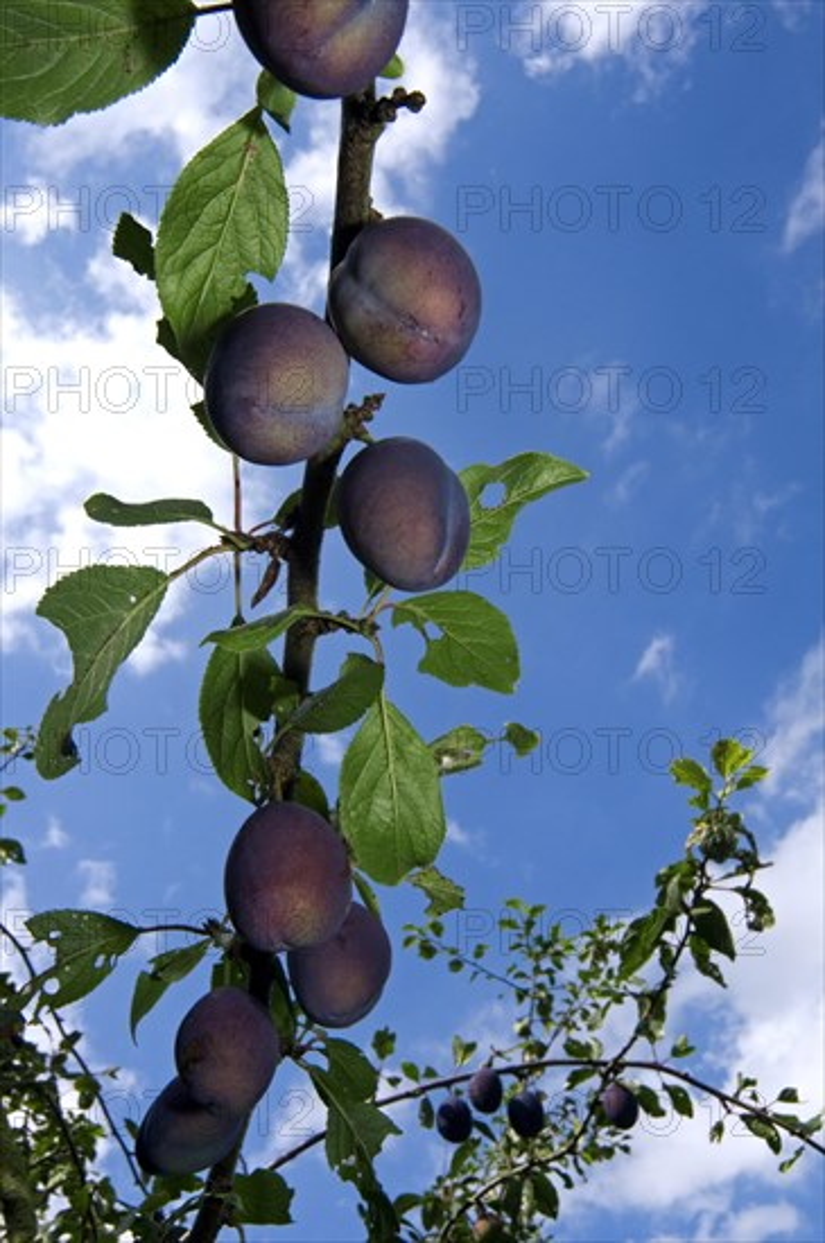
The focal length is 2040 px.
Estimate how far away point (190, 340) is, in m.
0.592
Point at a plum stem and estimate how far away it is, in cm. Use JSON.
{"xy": [326, 468], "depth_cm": 57.8}
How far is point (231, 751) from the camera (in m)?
0.648
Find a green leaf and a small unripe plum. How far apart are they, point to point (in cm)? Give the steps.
Green leaf: pixel (220, 233), depth ≈ 58.2 cm
Small unripe plum: pixel (405, 299), depth ≈ 52.9 cm
Offset in the image plane ≈ 5.9 cm
Depth offset = 58.2 - 52.9 = 5.3 cm
Straight-line distance = √(offset in the image plane² + depth offset²) = √(5.9² + 5.3²) = 7.9 cm
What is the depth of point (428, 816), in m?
0.646
